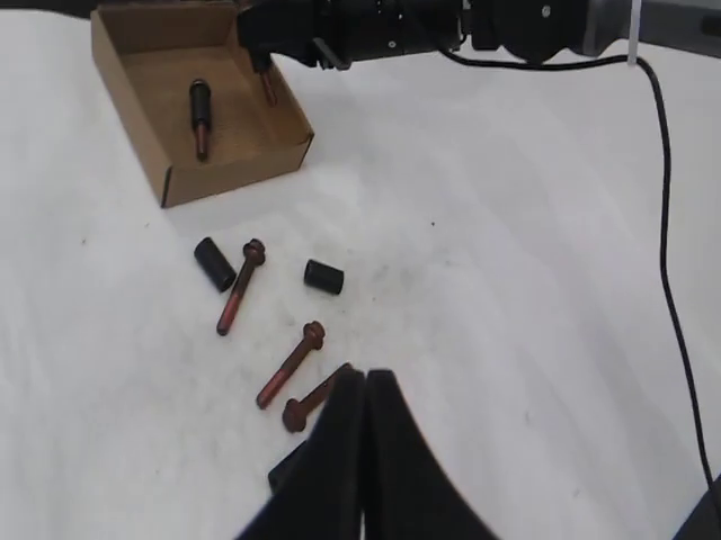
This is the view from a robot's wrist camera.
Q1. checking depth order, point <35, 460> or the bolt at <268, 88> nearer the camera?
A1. Point <35, 460> is the nearer one.

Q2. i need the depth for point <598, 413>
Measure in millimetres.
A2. 457 millimetres.

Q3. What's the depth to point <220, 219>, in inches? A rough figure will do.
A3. Around 17 inches.

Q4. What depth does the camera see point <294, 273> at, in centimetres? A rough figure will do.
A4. The depth is 42 centimetres.

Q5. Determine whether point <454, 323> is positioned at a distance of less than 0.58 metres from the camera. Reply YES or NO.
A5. YES

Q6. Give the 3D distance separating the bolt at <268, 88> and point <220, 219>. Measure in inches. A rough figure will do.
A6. I get 5 inches.

